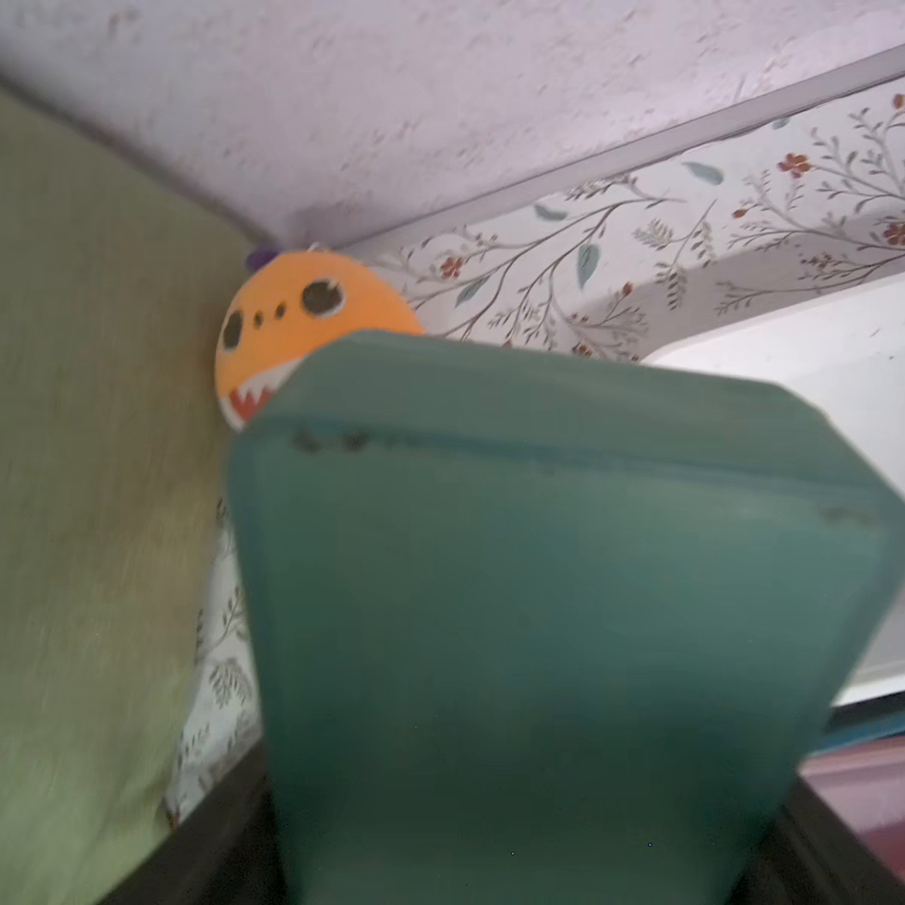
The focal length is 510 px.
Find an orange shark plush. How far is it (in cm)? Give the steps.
Position in the image: (310, 296)
Edges: (215, 365), (378, 278)
Span in pixels = √((378 - 215)² + (365 - 278)²) = 185 px
True span ≈ 9.4 cm
Distance from the camera = focal length · true span / span in pixels = 510 · 9.4 / 185 = 25.9 cm
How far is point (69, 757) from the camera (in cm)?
22.2
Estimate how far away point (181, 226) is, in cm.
28.8
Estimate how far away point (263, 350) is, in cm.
24.6
